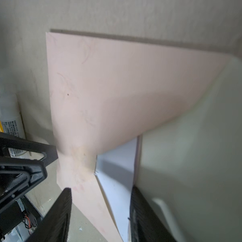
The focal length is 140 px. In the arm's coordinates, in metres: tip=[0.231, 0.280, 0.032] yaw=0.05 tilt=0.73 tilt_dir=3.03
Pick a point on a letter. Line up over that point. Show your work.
Letter: at (116, 165)
Spot straight below the gripper: (111, 184)
Gap right in the image ~ 0.004 m
Gap up in the image ~ 0.019 m
Image right, in the arm's axes = (cos(yaw), sin(yaw)) = (cos(0.05), sin(0.05)) = (0.999, 0.050)
Image up, in the arm's axes = (-sin(yaw), cos(yaw)) = (-0.050, 0.999)
Move = gap right * image right + gap up * image up = 0.004 * (0.999, 0.050) + 0.019 * (-0.050, 0.999) = (0.003, 0.019) m
New position = tip + move = (0.231, 0.280) + (0.003, 0.019) = (0.234, 0.299) m
Length of the move = sqrt(0.003**2 + 0.019**2) = 0.019 m
Lined up before the move (within 0.02 m)? 0.019 < 0.02, so yes
